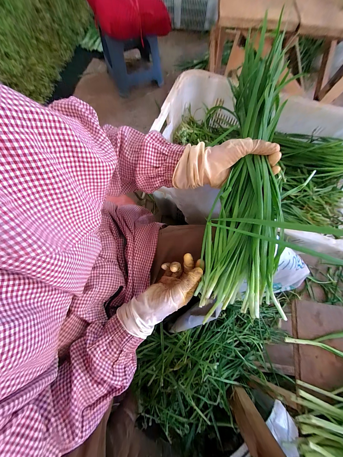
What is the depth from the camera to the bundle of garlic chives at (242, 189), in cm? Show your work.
Edges: (265, 17), (258, 318)
Physical size across the line of sight ~ 46.5 cm
Size in pixels = sqrt((265 - 258)**2 + (318 - 17)**2) = 301 px
Focal length ~ 150 px
Depth = focal length * physical size / size in pixels = 150 * 46.5 / 301 = 23.2 cm
